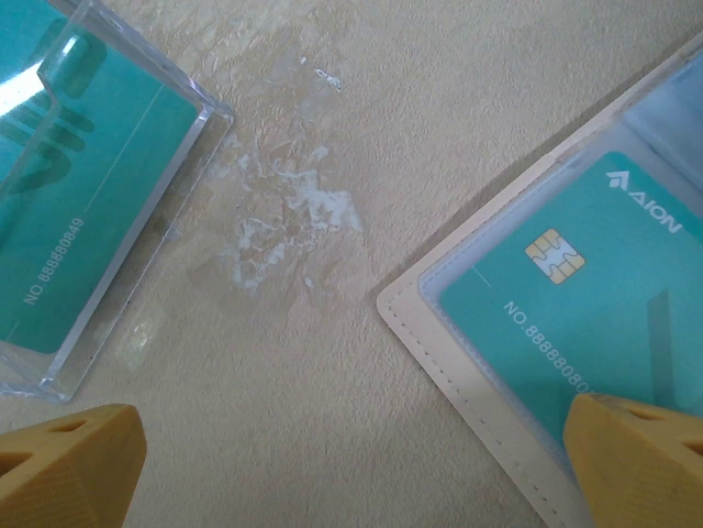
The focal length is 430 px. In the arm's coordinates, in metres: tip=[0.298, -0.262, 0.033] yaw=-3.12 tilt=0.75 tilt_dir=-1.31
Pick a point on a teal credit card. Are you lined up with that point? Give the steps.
Teal credit card: pixel (584, 303)
Spot straight below the gripper: (365, 412)
Offset right in the image ≈ 0.053 m
Offset up in the image ≈ 0.025 m
Image right, in the arm's axes = (cos(yaw), sin(yaw)) = (cos(-3.12), sin(-3.12)) = (-1.000, -0.022)
Image up, in the arm's axes = (-sin(yaw), cos(yaw)) = (0.022, -1.000)
Move = offset right * image right + offset up * image up = 0.053 * (-1.000, -0.022) + 0.025 * (0.022, -1.000) = (-0.052, -0.026) m
Goal = tip + move = (0.298, -0.262) + (-0.052, -0.026) = (0.246, -0.288) m
Length of the move = sqrt((-0.052)^2 + (-0.026)^2) = 0.058 m
Lined up (within 0.02 m)? 0.058 >= 0.02, so no
